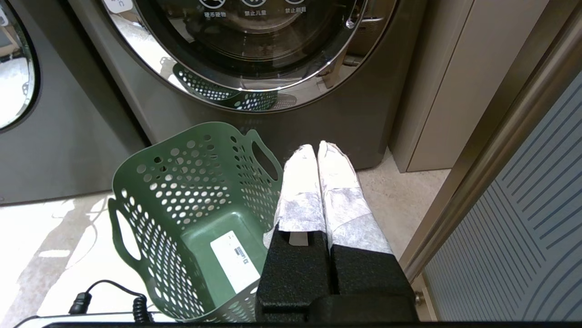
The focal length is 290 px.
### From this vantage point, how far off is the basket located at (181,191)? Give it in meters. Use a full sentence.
From the viewpoint of this photo, the basket located at (181,191) is 0.716 meters away.

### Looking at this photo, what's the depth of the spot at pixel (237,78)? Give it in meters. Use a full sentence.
Seen from the camera, the spot at pixel (237,78) lies at a depth of 0.609 meters.

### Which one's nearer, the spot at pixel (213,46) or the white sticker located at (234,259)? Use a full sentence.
For the spot at pixel (213,46) versus the white sticker located at (234,259), closer to the camera is the spot at pixel (213,46).

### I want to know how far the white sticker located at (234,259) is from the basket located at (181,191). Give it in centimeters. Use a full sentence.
The white sticker located at (234,259) and the basket located at (181,191) sit about 21.4 centimeters from each other.

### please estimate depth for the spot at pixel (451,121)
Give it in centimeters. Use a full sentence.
In camera coordinates, the spot at pixel (451,121) has a depth of 72.7 centimeters.

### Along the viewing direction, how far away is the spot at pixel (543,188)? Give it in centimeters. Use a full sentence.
From the viewpoint of this photo, the spot at pixel (543,188) is 28.9 centimeters away.

